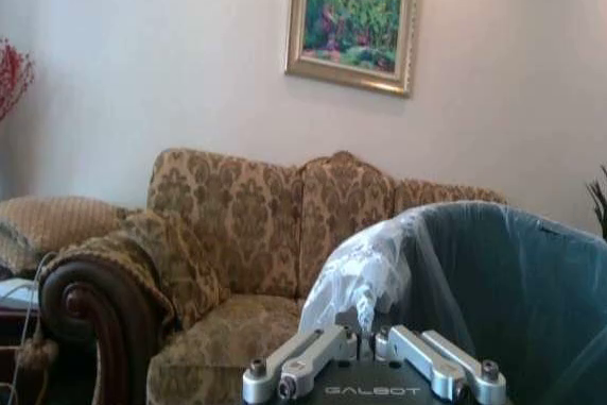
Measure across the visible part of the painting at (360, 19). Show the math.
Actual span ≈ 79.5 cm
Edge pixels: (291, 14), (414, 24)
Apparent span = √((414 - 291)² + (24 - 14)²) = 123 px
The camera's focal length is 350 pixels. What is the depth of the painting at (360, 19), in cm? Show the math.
Distance = focal length × actual span / apparent span = 350 × 79.5 / 123 = 226.2 cm
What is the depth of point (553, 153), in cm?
258.0
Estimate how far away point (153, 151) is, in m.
1.94
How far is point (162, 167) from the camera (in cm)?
169.8
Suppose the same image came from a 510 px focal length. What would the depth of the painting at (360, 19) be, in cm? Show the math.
Distance = focal length × actual span / apparent span = 510 × 79.5 / 123 = 329.6 cm
